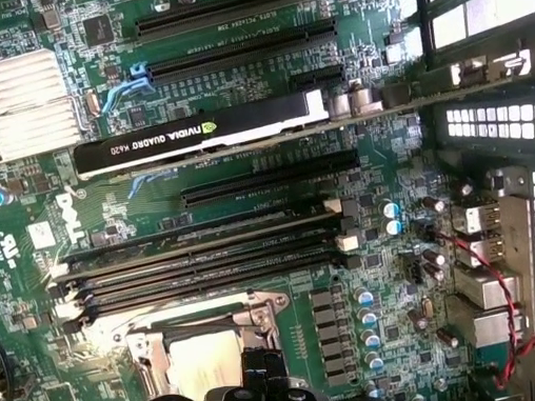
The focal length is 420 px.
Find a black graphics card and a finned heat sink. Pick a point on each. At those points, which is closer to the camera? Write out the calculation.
Black graphics card: at (198, 135), depth ≈ 13.8 cm
Finned heat sink: at (19, 103), depth ≈ 19.1 cm
Compare the depths: 13.8 < 19.1
Closer: black graphics card
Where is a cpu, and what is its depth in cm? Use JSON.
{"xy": [202, 365], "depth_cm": 22.9}
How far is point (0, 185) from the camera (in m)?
0.21
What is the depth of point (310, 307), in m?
0.23
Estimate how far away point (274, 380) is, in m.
0.13
